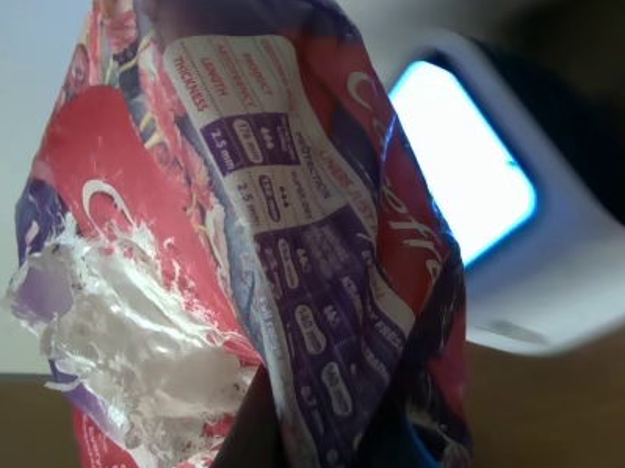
Which sits closer to the camera, the point at [270, 365] or the point at [481, 157], in this frame? Tell me briefly.
The point at [270, 365] is closest.
which of the point at [298, 368] and the point at [480, 232] does the camera see from farther away
Tell me briefly.
That would be the point at [480, 232].
Estimate depth: the point at [511, 68]. A rough figure will do. Tell me briefly.
Roughly 225 mm from the viewpoint.
